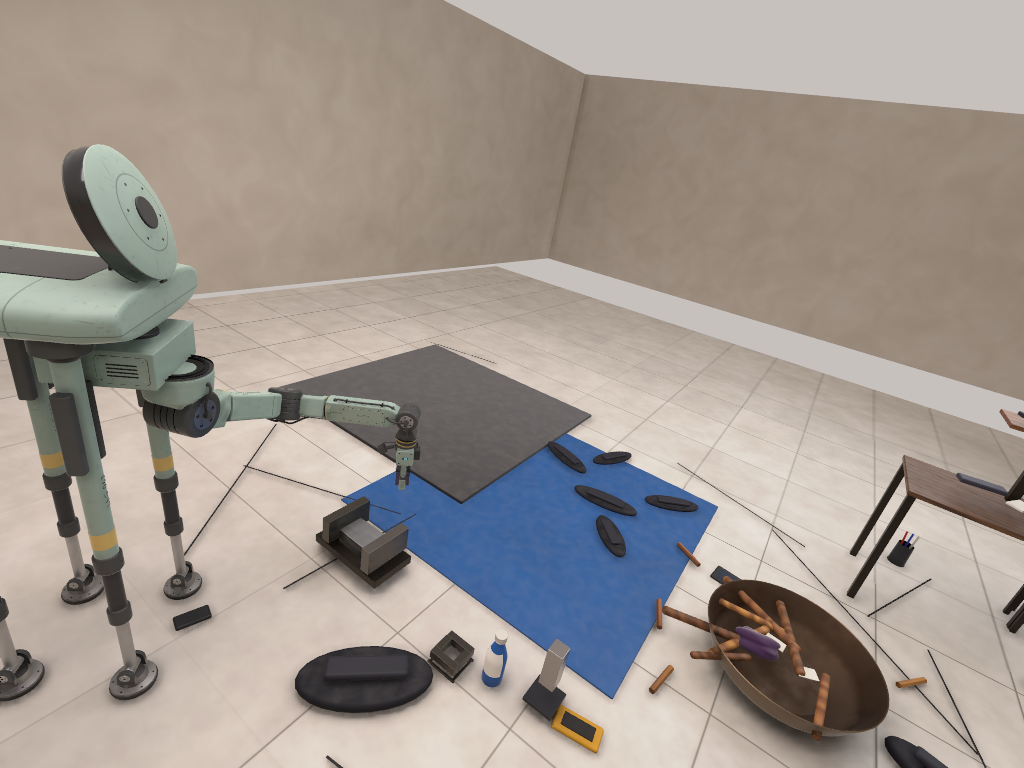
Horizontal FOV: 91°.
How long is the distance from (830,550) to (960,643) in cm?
50.3

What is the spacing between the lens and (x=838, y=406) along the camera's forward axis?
3988 mm

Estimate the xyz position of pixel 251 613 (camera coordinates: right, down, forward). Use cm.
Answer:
(-76.9, 67.7, 147.7)

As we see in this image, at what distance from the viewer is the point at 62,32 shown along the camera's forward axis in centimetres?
269.8

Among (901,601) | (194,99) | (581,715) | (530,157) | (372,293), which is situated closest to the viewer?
(581,715)

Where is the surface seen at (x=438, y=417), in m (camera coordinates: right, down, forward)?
(-0.394, 0.179, 2.681)

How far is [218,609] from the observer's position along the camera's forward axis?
147.1cm

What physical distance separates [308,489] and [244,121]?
2.999 meters

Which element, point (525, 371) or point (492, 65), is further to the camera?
point (492, 65)

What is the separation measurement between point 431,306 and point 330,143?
1.564m

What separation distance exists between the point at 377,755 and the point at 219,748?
35.9 cm

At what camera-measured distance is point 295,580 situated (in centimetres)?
160.9

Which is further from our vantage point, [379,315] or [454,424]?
[379,315]

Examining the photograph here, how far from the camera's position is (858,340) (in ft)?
18.980

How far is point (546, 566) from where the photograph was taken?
184.6cm

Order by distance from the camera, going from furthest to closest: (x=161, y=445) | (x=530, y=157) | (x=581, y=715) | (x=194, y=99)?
(x=530, y=157) > (x=194, y=99) > (x=581, y=715) > (x=161, y=445)

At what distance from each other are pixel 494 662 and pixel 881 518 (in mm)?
2294

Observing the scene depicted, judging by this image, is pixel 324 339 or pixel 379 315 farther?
pixel 379 315

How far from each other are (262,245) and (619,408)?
3092 millimetres

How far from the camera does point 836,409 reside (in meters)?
3.918

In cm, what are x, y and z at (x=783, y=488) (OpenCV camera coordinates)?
(145.0, 55.8, 267.4)

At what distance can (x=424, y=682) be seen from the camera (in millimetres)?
1347

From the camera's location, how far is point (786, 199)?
584.1 cm
